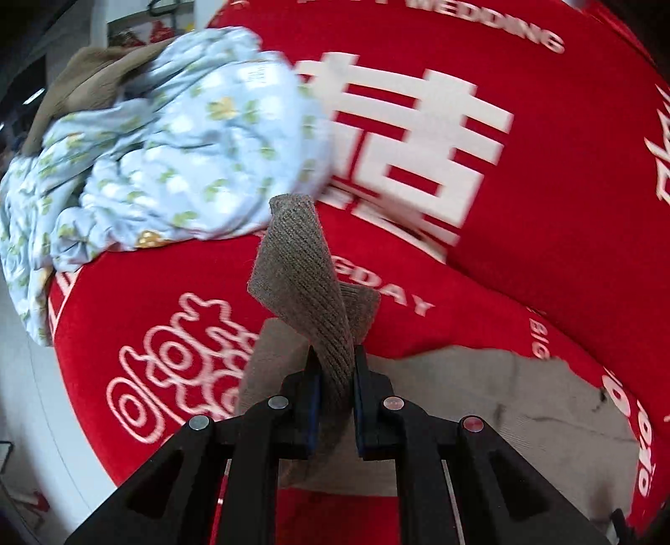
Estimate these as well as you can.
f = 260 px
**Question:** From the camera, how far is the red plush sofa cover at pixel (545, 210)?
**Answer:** About 24 cm

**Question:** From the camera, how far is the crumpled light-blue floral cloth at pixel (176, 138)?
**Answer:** About 25 cm

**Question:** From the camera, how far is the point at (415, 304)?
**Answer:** About 31 cm

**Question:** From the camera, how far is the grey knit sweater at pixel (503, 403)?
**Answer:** About 20 cm

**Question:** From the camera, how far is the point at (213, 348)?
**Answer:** About 21 cm

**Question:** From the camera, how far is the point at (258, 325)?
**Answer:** About 24 cm

